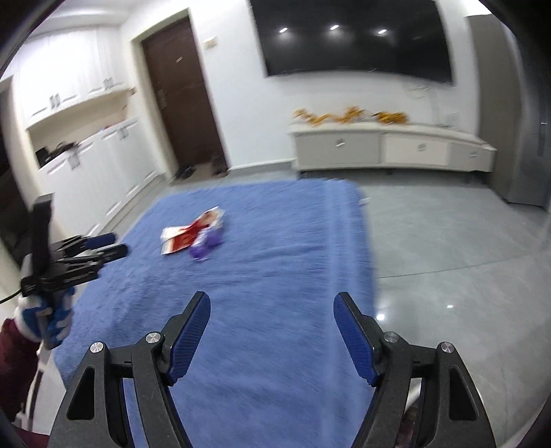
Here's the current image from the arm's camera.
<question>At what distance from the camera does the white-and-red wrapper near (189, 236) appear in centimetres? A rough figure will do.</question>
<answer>38</answer>
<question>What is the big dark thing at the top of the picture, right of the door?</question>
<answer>It looks like a large flat-screen TV mounted on the wall.</answer>
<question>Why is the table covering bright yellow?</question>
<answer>The table covering isn't yellow; it's blue.</answer>
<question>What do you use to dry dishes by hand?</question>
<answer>A dish towel</answer>
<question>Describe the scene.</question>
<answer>A table with a blue covering stands in a bright room with white walls and a shiny grey floor, and a few small colourful items lie on it. Black gripper fingers show at the bottom, and someone at the left edge is holding a black device. Behind are a dark door, a wall-mounted screen and white cabinets.</answer>
